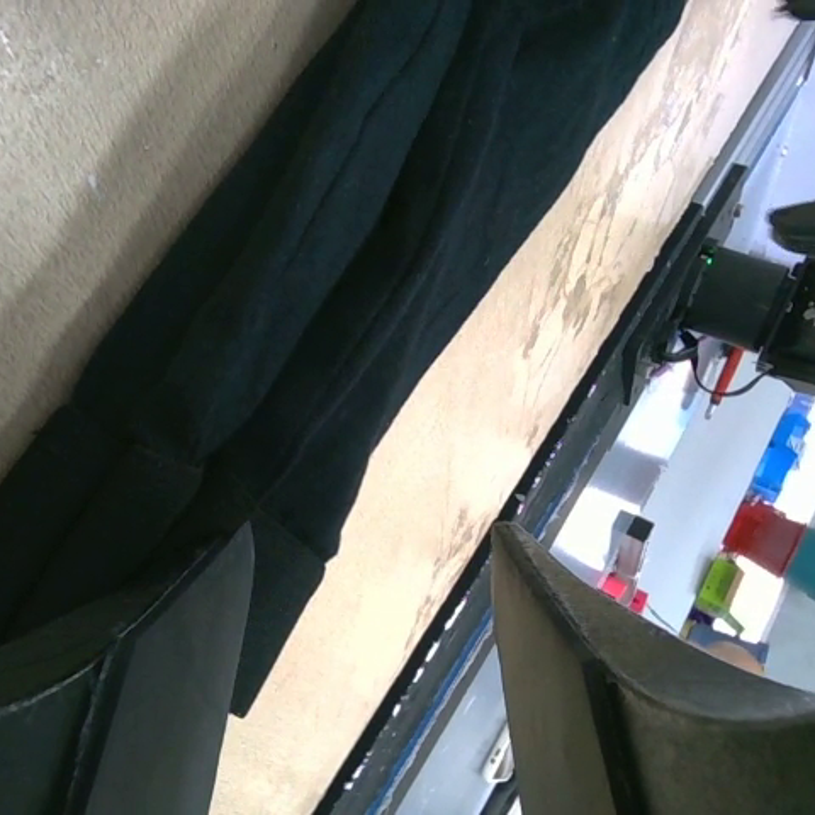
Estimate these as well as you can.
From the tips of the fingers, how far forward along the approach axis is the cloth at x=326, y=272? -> The cloth at x=326, y=272: 1.2 inches.
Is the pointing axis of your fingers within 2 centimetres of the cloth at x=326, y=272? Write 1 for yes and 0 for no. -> 0
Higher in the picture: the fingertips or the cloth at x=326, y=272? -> In the picture, the cloth at x=326, y=272 appears higher than the fingertips.
